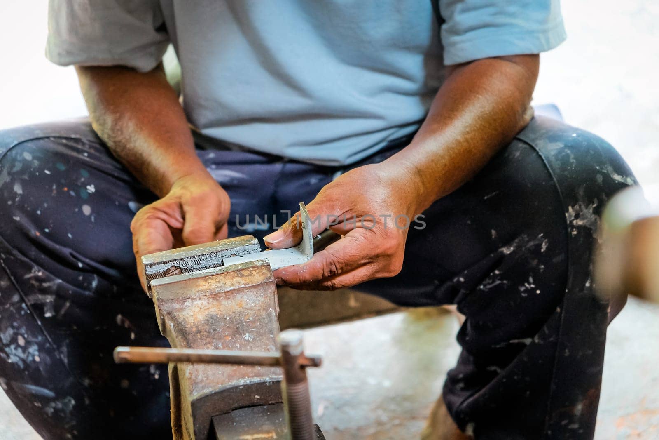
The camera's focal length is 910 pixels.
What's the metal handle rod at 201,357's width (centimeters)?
1.2 centimeters
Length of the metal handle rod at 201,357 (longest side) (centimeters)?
17.5 centimeters
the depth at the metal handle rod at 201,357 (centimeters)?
77.1 centimeters
